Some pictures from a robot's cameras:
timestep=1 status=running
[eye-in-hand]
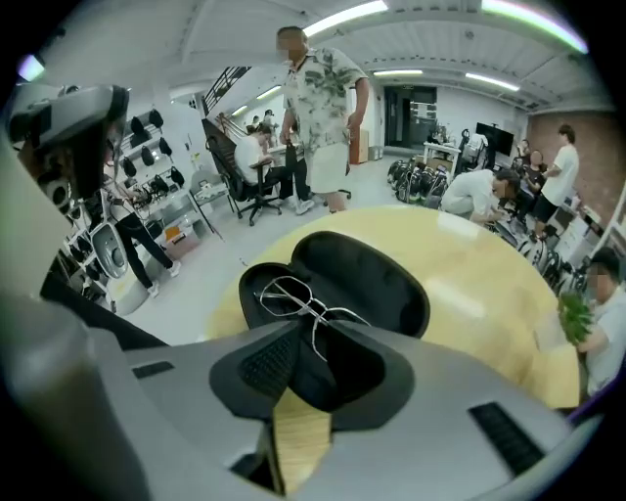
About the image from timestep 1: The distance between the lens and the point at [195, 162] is 313.3 centimetres.
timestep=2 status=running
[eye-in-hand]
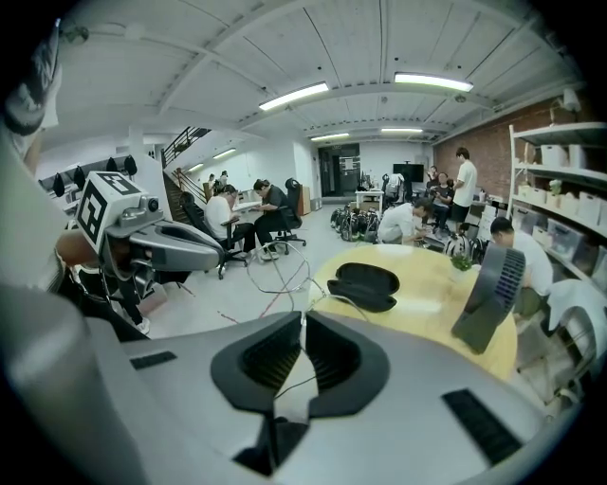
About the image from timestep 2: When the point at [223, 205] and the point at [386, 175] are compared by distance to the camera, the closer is the point at [223, 205].
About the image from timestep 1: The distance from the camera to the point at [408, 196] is 166.6 centimetres.
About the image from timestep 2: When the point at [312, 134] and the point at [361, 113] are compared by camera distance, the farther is the point at [312, 134].
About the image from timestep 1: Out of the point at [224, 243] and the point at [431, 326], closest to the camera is the point at [431, 326].
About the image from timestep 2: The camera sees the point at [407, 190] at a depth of 463.6 centimetres.
